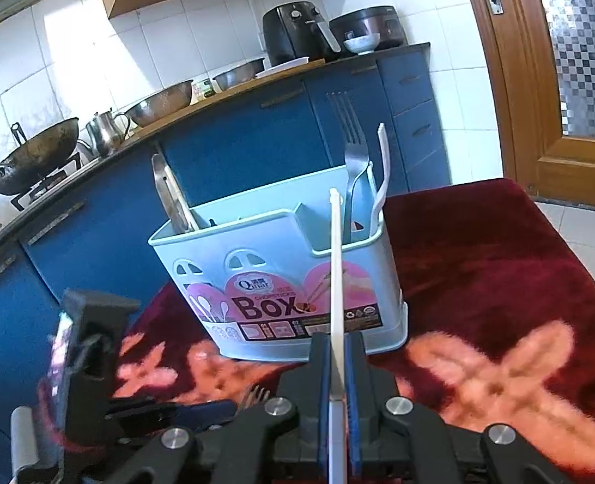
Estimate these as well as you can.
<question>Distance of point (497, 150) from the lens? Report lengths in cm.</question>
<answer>131.4 centimetres.</answer>
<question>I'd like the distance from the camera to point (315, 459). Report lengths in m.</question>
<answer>0.061 metres.</answer>
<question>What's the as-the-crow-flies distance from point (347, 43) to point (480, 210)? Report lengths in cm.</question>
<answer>103.4 centimetres.</answer>
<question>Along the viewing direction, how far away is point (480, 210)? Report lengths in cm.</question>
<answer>38.7 centimetres.</answer>
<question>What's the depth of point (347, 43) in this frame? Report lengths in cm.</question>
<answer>111.9 centimetres.</answer>
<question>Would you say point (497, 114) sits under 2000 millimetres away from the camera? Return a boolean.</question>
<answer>True</answer>
